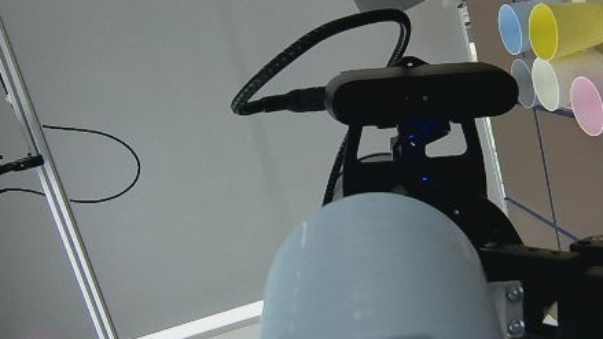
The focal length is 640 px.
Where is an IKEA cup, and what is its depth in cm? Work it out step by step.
Pixel: (562, 29)
Edges: (569, 3), (569, 54)
Apparent size = 54 − 3 = 51 px
Actual size ≈ 6.6 cm
Depth = focal length × actual size / apparent size = 640 × 6.6 / 51 = 82.8 cm
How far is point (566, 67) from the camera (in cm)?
86.0
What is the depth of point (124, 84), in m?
2.377
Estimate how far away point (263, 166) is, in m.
2.464
